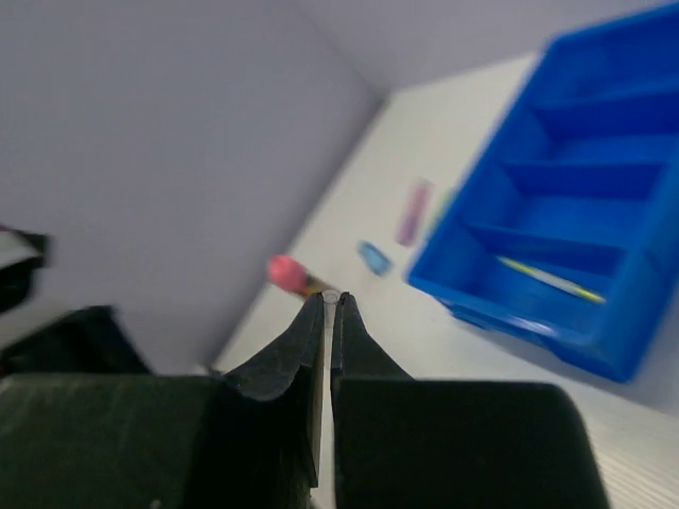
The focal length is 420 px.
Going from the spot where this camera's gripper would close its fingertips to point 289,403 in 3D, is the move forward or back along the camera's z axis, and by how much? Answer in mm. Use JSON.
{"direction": "back", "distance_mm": 91}

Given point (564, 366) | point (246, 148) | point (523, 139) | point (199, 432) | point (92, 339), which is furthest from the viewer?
point (246, 148)

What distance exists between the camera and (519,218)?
1.452 feet

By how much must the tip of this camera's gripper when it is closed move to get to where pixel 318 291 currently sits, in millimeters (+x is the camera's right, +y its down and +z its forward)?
(-36, 36, 432)

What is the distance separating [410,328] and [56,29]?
2.281 ft

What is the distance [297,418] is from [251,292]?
2.743ft

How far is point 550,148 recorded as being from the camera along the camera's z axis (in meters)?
0.477

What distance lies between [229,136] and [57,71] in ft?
0.930

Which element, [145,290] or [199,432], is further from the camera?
[145,290]

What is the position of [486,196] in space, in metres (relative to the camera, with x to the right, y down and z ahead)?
(0.153, -0.061, 0.462)

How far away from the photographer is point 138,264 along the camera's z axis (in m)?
0.743

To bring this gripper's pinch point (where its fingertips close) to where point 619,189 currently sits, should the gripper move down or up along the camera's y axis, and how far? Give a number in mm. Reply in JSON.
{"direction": "up", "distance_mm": 74}

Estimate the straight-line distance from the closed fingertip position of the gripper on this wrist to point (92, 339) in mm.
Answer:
179

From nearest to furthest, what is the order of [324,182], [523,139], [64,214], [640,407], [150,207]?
[640,407]
[523,139]
[64,214]
[150,207]
[324,182]

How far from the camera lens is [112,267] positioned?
2.363 feet

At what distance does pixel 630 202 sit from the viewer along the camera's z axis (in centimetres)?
36.3

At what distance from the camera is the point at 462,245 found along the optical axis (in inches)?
17.89

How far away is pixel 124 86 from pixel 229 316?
46.1cm

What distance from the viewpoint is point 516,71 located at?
59.4cm

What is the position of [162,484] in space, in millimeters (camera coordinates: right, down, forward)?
(-13, 17, 29)

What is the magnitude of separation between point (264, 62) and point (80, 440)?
90.3 centimetres

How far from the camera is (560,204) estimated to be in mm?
416

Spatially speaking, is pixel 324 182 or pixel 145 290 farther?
pixel 324 182

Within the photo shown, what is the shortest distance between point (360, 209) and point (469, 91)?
250mm

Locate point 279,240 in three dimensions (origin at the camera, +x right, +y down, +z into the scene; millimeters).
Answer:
(-149, -24, 895)

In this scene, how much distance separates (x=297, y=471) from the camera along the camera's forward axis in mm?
68

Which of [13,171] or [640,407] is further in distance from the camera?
[13,171]
